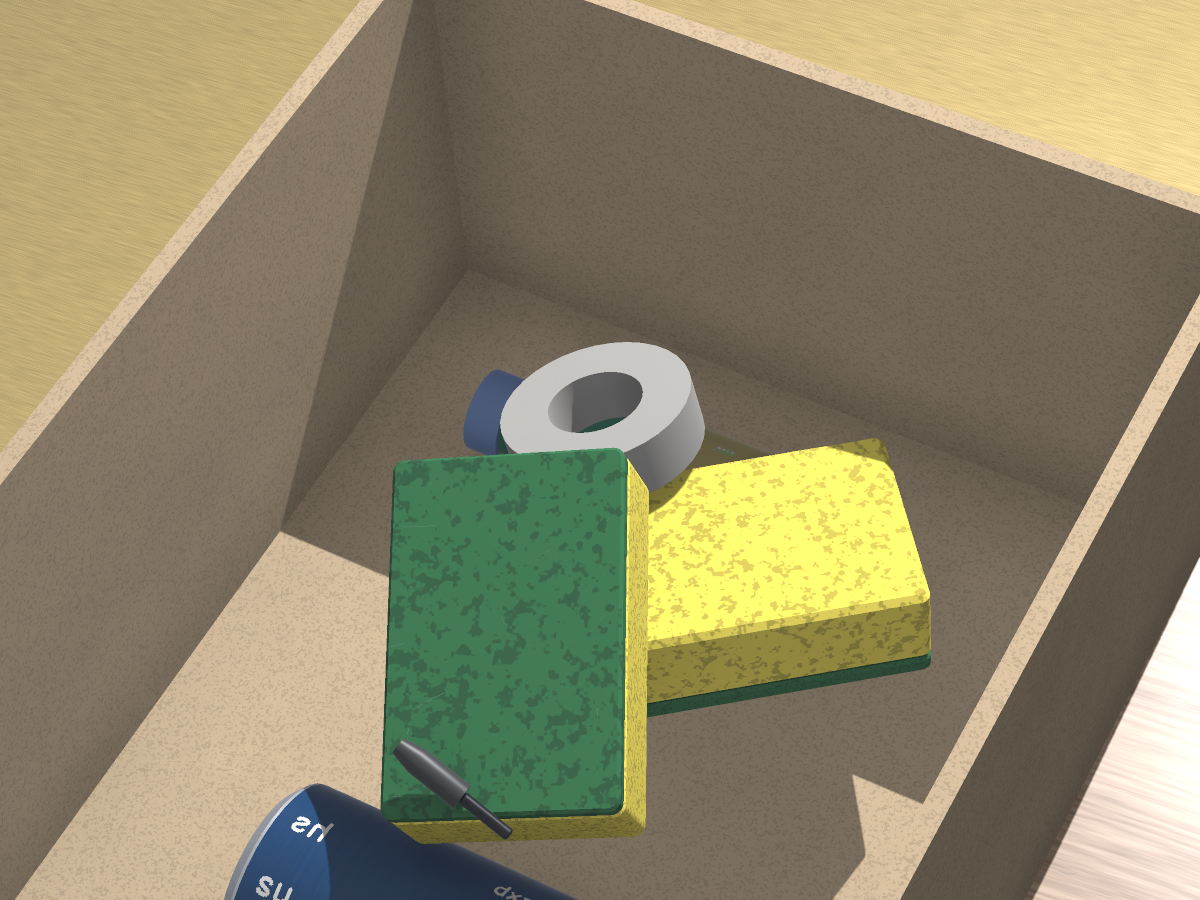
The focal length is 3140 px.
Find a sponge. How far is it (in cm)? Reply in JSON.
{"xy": [519, 644], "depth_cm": 93.7}
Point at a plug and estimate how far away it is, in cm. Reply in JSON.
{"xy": [446, 784], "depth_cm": 91.8}
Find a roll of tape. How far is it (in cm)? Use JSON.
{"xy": [609, 394], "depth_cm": 103.8}
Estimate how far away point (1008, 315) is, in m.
1.043
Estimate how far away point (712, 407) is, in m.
1.136
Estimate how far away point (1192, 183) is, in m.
2.168
